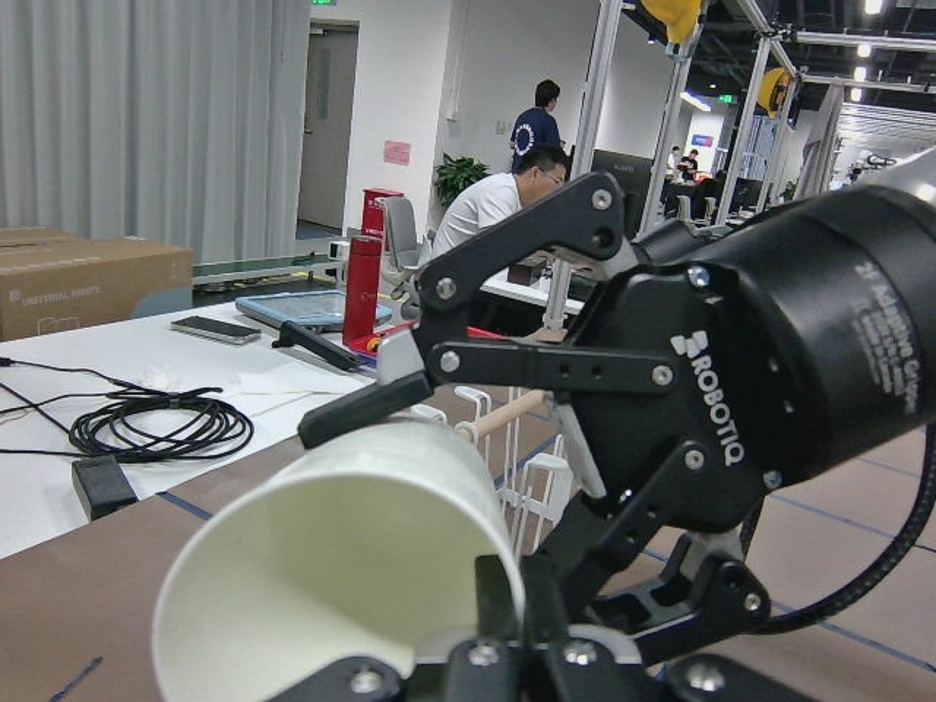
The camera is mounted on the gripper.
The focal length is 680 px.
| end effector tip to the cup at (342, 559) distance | 6.8 centimeters |
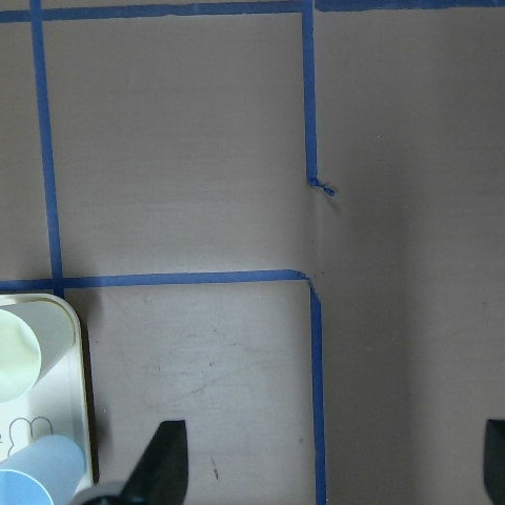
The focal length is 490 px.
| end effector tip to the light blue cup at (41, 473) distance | 35.2 centimeters |
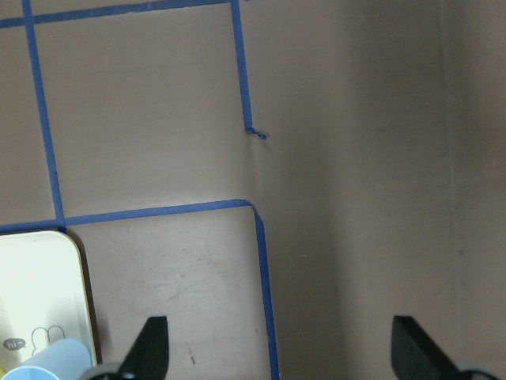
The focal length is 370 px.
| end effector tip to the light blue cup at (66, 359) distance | 35.4 centimeters |
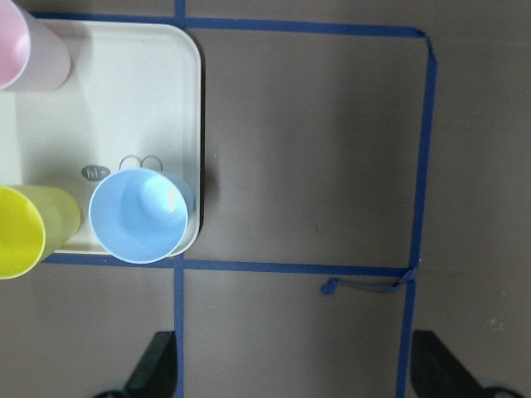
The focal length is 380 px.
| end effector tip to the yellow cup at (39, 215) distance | 24.2 centimeters |
